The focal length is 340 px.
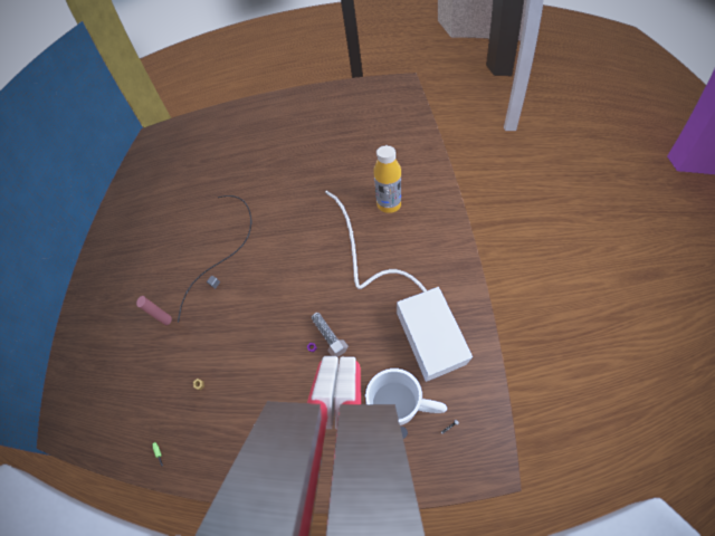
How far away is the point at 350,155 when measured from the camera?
723 millimetres

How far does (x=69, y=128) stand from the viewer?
0.628 meters

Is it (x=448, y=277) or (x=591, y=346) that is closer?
(x=448, y=277)

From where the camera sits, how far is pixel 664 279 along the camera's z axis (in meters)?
1.098

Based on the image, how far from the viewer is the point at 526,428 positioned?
929 millimetres

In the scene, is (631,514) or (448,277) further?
(448,277)

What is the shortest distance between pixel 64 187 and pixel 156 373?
1.948 ft

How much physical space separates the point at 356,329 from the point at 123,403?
46.4 cm

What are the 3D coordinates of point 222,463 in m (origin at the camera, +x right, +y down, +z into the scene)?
(-0.207, 0.301, 0.426)

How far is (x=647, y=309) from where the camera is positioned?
41.32 inches

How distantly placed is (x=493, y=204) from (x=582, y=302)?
1.894 ft

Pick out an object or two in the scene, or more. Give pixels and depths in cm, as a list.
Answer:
- mug [400, 394]: 45.6 cm
- box [432, 334]: 45.5 cm
- nut [201, 384]: 48.6 cm
- plug [158, 452]: 42.9 cm
- bottle [388, 180]: 55.2 cm
- block [213, 281]: 57.5 cm

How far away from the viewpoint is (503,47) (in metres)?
1.776

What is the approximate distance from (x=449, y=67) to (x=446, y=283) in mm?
2189

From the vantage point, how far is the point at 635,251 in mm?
1190

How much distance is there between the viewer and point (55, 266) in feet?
1.973

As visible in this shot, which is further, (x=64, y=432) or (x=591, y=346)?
(x=591, y=346)

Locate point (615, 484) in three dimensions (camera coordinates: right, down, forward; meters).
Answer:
(0.905, 0.760, 0.755)
